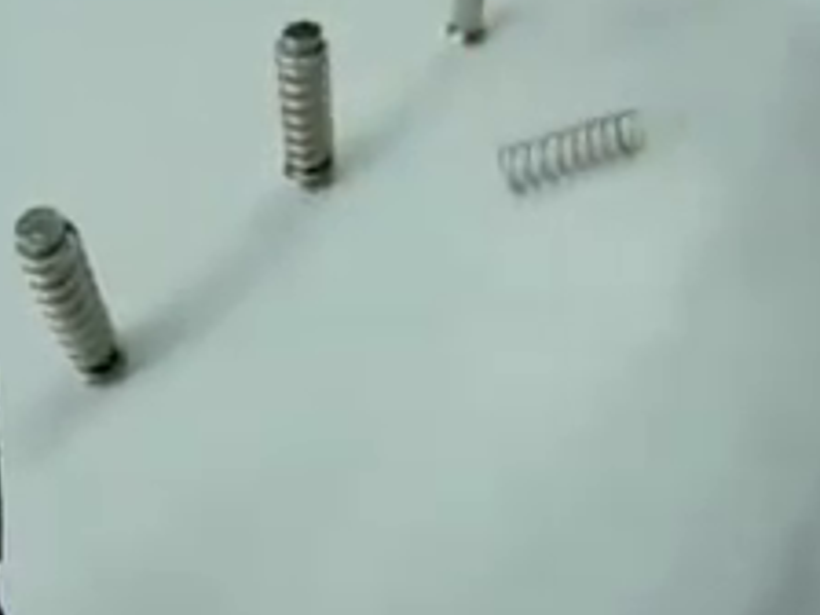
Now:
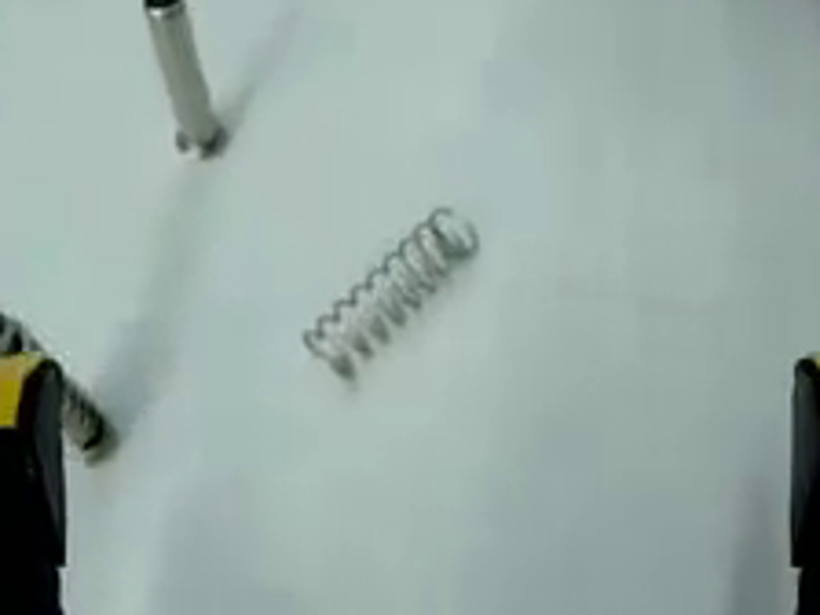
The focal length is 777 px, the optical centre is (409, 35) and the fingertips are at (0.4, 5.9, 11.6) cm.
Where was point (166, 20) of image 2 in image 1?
out of view
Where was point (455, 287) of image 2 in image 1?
[619, 165]
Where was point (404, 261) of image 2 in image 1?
[588, 136]
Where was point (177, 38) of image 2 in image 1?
out of view
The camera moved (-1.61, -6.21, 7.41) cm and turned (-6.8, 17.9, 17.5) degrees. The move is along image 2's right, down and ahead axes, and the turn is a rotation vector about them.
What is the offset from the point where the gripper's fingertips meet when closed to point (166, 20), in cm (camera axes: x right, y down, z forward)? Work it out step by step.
In image 1: out of view, so can't triangulate
Estimated depth: about 19.9 cm
Right of the camera: about -6.4 cm
Down from the camera: about -0.4 cm
From the fingertips = (right, down, depth) - fingertips = (-6.4, -0.4, 19.9) - (0.4, 5.9, 11.6) = (-6.8, -6.3, 8.3) cm
Between the fingers? no
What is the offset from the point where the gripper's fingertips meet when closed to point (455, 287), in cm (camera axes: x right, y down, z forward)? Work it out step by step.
In image 1: (619, 165)
Lens distortion: small
Corrected for the turn = (619, 165) rotated by (6.8, -17.9, -17.5) degrees = (388, 39)
Shift in y = 39 - 287 = -248 px
Pixels from centre = 39 - 35 = 4 px
Depth = (focal length * move down - pixels from centre * move ahead) / shift = (777 * (-6.21) - 4 * 7.41) / (-248) = (-4825.17 - 29.64) / (-248) = -4854.81 / (-248) = 19.6 cm
Right of the camera: about 1.2 cm
Down from the camera: about 6.6 cm
From the fingertips = (right, down, depth) - fingertips = (1.2, 6.6, 19.6) - (0.4, 5.9, 11.6) = (0.8, 0.7, 8.0) cm
Between the fingers? no
